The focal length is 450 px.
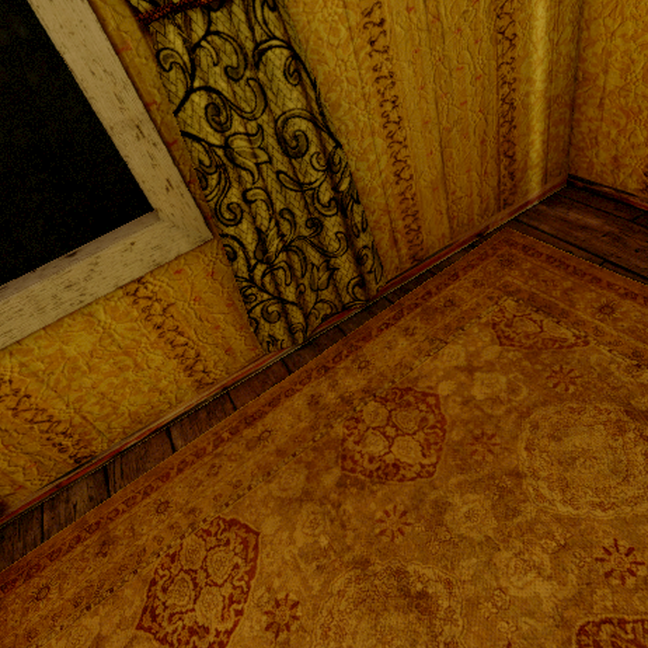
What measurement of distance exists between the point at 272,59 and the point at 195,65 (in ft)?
0.62

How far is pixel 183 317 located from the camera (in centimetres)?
146

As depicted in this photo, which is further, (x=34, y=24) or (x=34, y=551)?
(x=34, y=551)

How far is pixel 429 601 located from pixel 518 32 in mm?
1731

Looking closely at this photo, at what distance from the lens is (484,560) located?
1.08m

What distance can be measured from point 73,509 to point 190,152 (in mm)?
1239

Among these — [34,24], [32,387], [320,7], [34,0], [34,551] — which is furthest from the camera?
[34,551]

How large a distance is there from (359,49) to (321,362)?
40.2 inches

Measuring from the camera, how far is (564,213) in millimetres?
1890

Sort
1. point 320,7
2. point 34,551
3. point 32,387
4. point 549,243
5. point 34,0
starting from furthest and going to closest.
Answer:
point 549,243 > point 34,551 > point 32,387 > point 320,7 > point 34,0

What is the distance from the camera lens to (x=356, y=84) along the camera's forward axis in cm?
132

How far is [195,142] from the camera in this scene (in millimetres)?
1102

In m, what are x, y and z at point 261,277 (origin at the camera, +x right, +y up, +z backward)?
(-0.19, 0.15, -1.38)

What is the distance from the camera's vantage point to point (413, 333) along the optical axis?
1639 millimetres

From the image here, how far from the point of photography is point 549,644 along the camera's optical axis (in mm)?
946

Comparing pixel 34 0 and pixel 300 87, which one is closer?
pixel 34 0

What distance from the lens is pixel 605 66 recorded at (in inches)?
62.4

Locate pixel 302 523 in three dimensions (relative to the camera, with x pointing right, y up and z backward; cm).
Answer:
(-6, -55, -127)

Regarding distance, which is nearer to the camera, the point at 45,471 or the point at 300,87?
the point at 300,87

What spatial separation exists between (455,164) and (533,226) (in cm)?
50

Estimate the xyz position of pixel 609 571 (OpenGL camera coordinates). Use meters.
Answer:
(0.63, -0.54, -1.00)

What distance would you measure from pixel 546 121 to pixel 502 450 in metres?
1.33

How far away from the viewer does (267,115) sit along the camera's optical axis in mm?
1147
